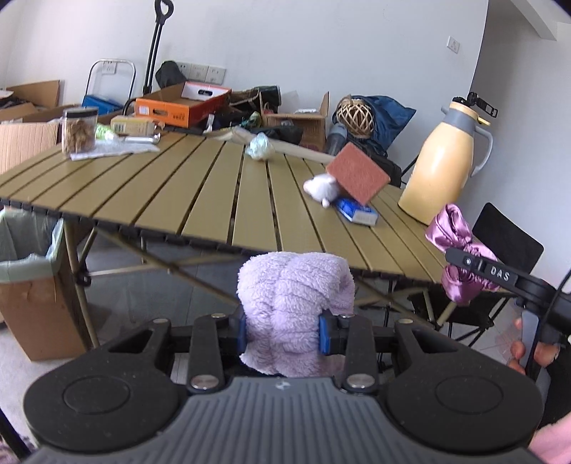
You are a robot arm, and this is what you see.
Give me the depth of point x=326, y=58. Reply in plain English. Approximately 43.6 in.
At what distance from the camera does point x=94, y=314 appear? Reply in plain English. Estimated at 25.7 in.
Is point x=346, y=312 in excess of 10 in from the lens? no
